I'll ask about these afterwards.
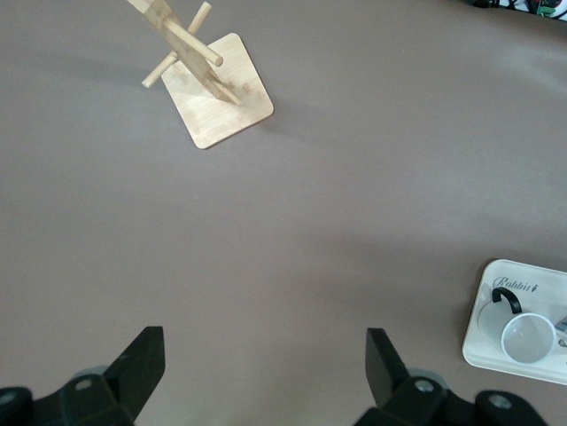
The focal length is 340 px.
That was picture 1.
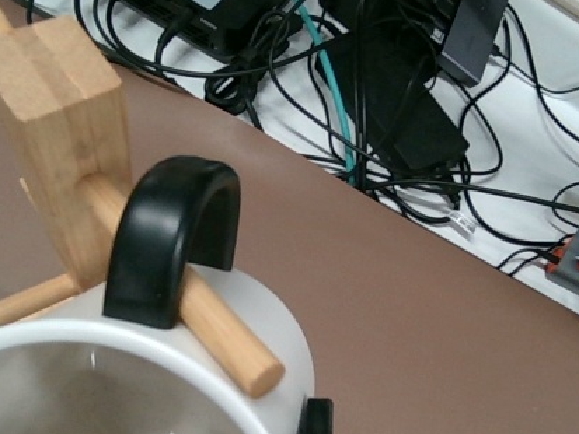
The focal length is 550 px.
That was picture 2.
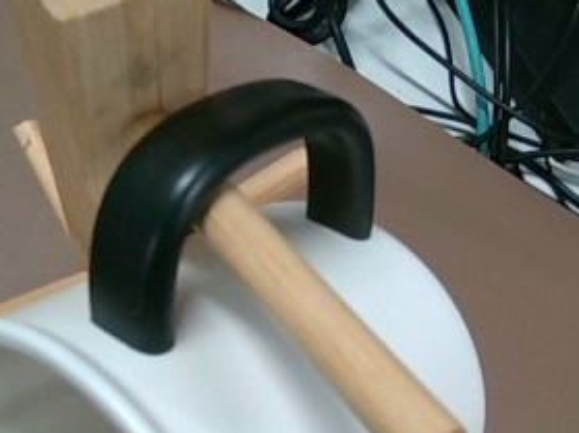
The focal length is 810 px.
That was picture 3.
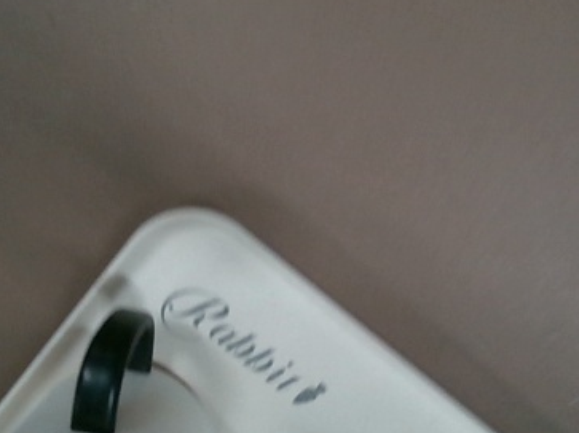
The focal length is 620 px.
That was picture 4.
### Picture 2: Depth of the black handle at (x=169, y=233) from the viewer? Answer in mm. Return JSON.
{"value_mm": 116}

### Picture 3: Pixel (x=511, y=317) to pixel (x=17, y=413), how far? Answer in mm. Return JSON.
{"value_mm": 346}

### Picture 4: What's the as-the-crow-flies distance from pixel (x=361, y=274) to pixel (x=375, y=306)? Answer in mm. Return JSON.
{"value_mm": 17}

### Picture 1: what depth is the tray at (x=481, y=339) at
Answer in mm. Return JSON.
{"value_mm": 669}

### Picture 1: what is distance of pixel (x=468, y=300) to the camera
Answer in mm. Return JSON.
{"value_mm": 671}

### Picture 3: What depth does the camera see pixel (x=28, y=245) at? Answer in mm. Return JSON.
{"value_mm": 461}

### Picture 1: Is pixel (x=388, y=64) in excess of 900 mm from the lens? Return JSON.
{"value": false}

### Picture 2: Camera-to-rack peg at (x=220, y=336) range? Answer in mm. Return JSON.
{"value_mm": 112}

